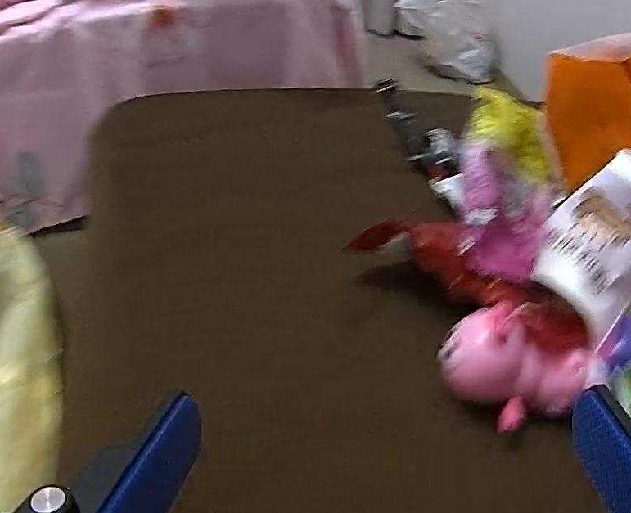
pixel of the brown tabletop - (259, 249)
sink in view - no
